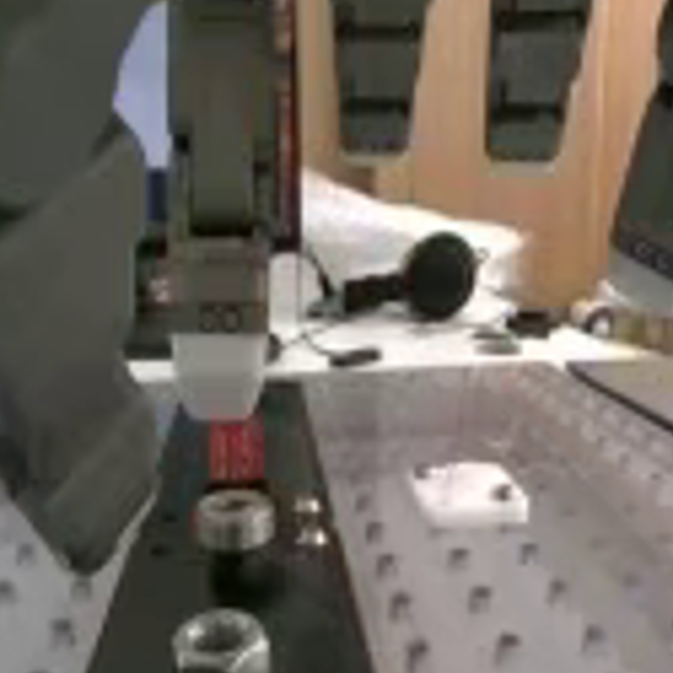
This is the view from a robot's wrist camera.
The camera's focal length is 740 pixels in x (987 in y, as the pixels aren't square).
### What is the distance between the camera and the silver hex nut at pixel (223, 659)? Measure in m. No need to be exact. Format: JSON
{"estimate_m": 0.14}

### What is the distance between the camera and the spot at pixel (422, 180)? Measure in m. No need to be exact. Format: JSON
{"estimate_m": 2.69}

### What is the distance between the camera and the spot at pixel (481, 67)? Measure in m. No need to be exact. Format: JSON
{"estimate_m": 2.69}

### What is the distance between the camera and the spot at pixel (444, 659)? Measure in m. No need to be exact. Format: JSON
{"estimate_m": 0.19}

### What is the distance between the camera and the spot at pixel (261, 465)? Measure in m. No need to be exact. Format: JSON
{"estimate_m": 0.28}

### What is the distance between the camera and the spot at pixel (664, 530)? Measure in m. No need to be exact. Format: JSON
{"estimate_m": 0.26}

